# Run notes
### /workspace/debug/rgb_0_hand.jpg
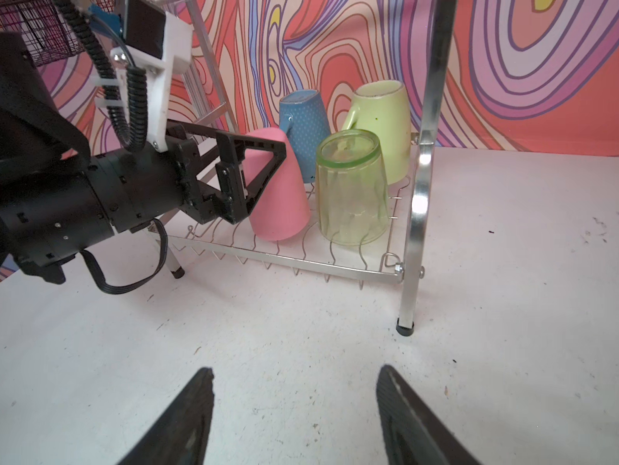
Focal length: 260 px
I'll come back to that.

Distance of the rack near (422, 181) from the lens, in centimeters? 19.1 cm.
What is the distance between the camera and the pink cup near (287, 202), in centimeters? 28.7 cm.
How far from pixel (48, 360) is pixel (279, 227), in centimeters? 32.9 cm.
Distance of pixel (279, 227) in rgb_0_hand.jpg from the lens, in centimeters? 30.1 cm.
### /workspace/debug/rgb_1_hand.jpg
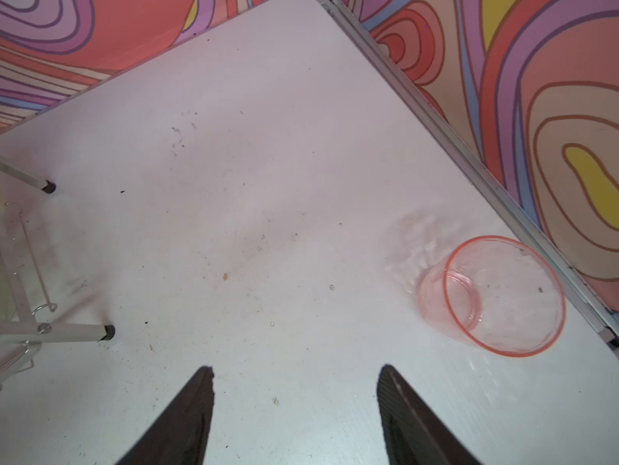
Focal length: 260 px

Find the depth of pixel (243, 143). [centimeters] 36.0 cm.
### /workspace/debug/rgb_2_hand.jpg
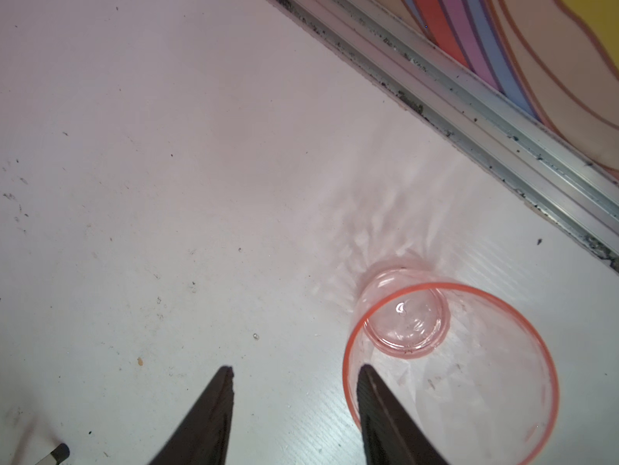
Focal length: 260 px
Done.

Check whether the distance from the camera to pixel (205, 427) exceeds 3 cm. Yes.
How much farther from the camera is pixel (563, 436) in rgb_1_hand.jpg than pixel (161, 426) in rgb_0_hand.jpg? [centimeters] 19.0 cm.
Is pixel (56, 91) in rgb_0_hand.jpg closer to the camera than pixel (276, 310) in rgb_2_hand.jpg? No.
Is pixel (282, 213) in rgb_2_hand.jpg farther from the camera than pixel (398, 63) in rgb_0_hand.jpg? No.
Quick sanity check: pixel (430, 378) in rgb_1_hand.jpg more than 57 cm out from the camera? No.
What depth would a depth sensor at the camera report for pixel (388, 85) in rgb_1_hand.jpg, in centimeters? 38.1 cm.
